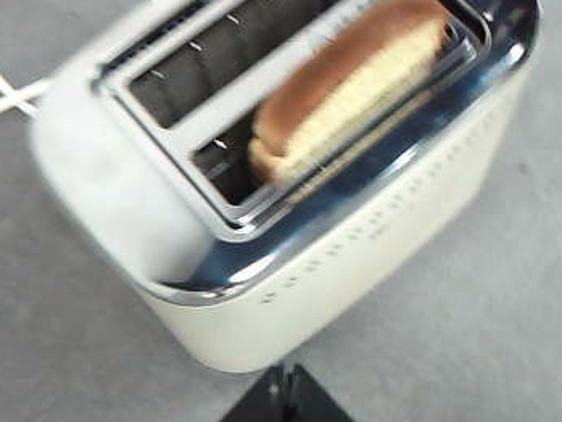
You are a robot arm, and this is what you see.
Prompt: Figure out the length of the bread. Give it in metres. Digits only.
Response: 0.112

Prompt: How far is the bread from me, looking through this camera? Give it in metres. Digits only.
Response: 0.313

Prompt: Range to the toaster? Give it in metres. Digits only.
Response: 0.320

